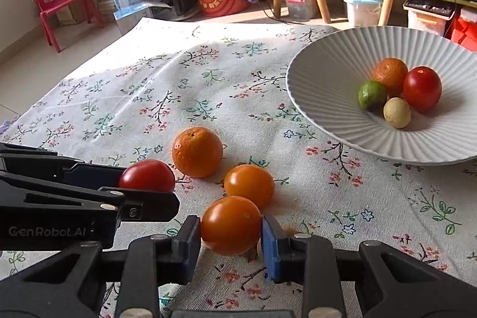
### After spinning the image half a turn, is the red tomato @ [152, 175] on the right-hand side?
Yes

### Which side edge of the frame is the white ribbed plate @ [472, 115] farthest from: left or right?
Left

